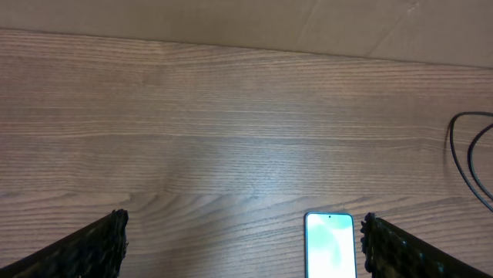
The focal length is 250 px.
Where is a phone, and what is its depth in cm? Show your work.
Location: (329, 226)
Edge pixels: (305, 245), (354, 245)
Size in the image = 354 - 305 = 49 px
True size ≈ 7.6 cm
Depth = focal length · true size / size in the image = 250 · 7.6 / 49 = 38.8 cm
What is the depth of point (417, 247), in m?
0.070
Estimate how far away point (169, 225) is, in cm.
35.8
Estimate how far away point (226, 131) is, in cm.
40.4
